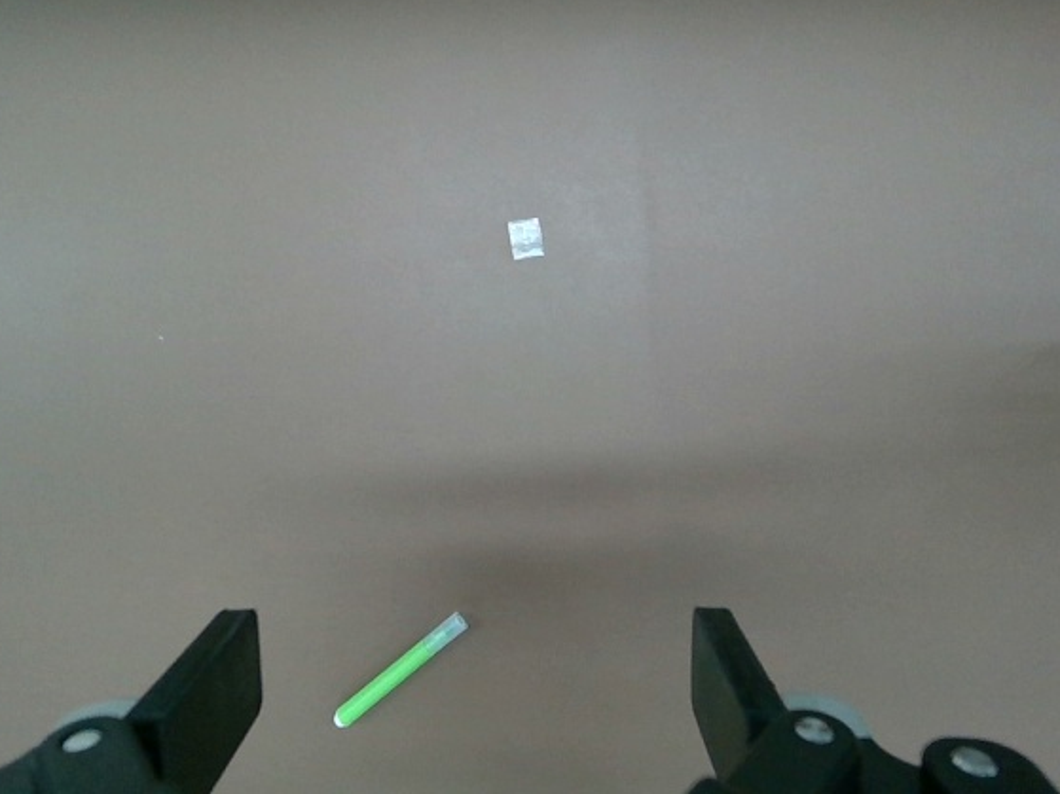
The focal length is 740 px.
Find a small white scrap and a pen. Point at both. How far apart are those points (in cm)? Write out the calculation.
Small white scrap: at (524, 241), depth ≈ 56.8 cm
Pen: at (402, 671), depth ≈ 57.9 cm
Offset in the image plane ≈ 35.2 cm
Depth offset = 57.9 - 56.8 = 1.1 cm
Total distance = √(offset in the image plane² + depth offset²) = √(35.2² + 1.1²) = 35.2 cm
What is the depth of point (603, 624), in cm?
57.8
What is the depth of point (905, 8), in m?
0.541
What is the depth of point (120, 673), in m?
0.606
